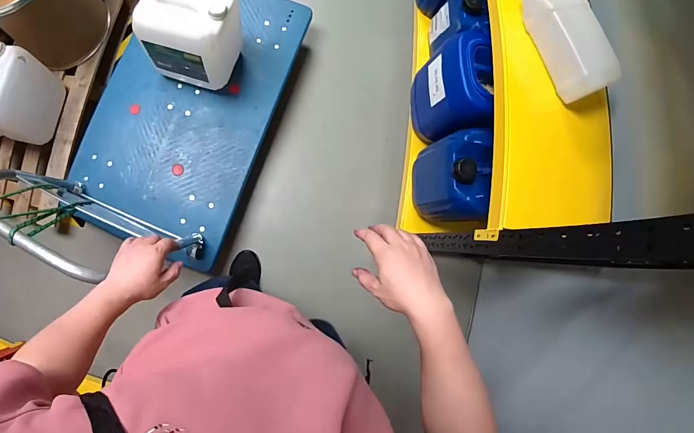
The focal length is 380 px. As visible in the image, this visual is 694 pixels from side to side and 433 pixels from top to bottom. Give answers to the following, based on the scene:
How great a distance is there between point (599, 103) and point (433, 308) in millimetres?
814

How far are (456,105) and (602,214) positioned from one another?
534 millimetres

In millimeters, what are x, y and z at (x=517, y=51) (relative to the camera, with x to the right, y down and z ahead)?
(422, -368, 772)

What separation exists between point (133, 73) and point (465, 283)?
5.309 ft

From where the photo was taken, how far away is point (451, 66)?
1025 millimetres

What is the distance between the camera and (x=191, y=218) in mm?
1214

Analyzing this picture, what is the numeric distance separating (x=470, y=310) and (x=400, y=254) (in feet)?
4.213

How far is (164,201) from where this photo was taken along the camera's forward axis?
3.922ft

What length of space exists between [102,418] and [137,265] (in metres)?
0.350

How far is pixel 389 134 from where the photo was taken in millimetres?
1632

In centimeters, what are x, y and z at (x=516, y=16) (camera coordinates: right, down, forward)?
(44.8, -46.8, 78.1)

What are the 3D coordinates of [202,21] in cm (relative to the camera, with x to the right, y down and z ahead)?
(-36.8, -51.9, 85.3)

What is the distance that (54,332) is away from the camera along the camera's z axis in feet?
1.106

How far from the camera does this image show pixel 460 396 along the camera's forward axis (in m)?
0.400

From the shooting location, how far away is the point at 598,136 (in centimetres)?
81.1

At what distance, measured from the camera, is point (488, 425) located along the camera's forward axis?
1.246 feet

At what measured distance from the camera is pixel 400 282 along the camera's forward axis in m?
0.470

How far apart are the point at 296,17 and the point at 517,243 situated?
1.183 meters
